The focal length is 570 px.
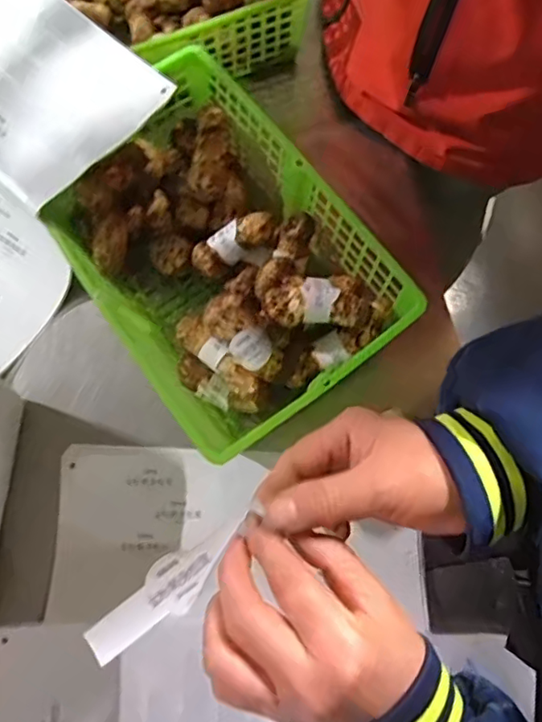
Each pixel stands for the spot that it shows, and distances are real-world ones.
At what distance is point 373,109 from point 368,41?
0.078 metres

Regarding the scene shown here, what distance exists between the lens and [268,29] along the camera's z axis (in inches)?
22.66

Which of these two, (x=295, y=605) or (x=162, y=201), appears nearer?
(x=295, y=605)

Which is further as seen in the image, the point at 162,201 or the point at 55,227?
the point at 162,201

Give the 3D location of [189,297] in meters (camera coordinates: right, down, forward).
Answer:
(-0.082, -0.064, 0.572)

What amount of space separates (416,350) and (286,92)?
32.6 cm

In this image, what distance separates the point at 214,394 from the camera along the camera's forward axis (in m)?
0.508

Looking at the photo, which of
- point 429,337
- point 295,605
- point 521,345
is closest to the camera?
point 295,605

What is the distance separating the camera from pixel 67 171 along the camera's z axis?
0.476 m

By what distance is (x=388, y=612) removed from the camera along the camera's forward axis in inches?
11.23

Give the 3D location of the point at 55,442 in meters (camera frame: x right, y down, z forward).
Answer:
(-0.202, 0.076, 0.538)

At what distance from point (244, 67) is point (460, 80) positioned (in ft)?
0.797

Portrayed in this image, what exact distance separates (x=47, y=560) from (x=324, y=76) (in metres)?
0.568

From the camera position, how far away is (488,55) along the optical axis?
47.3cm

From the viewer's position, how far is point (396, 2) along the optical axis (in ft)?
1.531

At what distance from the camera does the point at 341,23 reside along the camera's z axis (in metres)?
0.603

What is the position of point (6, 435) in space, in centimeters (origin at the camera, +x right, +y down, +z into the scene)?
(-24.4, 6.8, 52.9)

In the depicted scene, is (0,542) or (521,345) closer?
(521,345)

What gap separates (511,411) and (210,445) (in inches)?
8.93

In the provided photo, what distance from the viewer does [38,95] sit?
50.1cm

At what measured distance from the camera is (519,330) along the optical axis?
0.306 meters

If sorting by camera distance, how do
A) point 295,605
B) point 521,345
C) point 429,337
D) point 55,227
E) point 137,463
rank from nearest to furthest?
point 295,605 < point 521,345 < point 55,227 < point 137,463 < point 429,337

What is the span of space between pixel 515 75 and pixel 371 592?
44.0 centimetres
